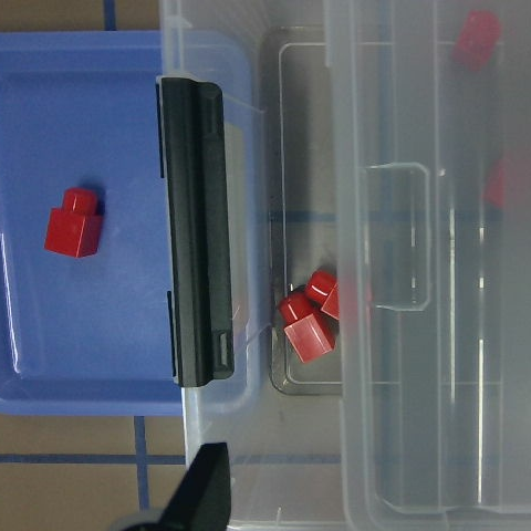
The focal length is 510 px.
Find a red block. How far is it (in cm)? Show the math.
Location: (74, 222)
Opposite edges: (69, 256), (81, 188)
Apparent size = √((81 − 69)² + (256 − 188)²) = 69 px
Physical size ≈ 6.0 cm
Distance from the camera = focal length × physical size / apparent size = 510 × 6.0 / 69 = 44.3 cm
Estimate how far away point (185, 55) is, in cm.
28.6
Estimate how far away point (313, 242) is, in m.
0.464
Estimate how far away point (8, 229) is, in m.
0.467
